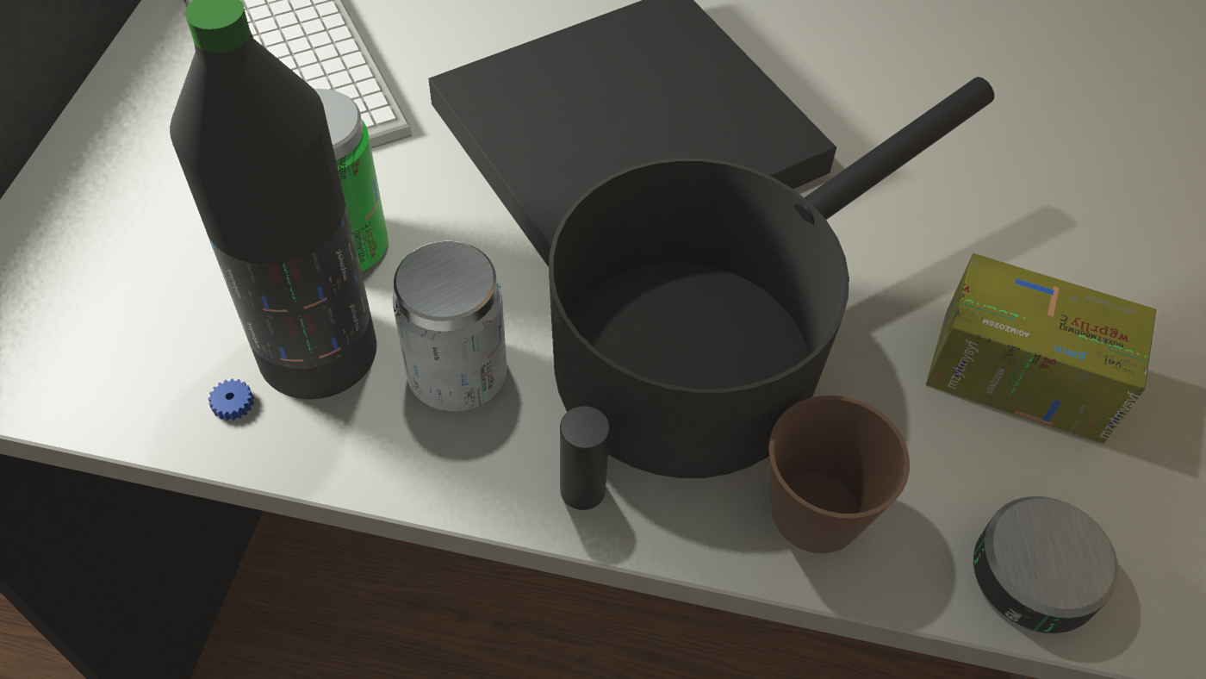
- dist the gear at (231, 399) to the can at (1045, 564)? Measure in centimeters.
- approx. 56.2 centimetres
- Camera-to-box at (620, 109) range? Measure in centimeters.
- approx. 96.8 centimetres
- Which is closer to the camera if you compare the spot at pixel (869, 77) and the jar at (450, 325)?
- the jar at (450, 325)
- In this picture, how far from the camera is the gear at (231, 399)? Measure in centimeters.
- approx. 81.8 centimetres
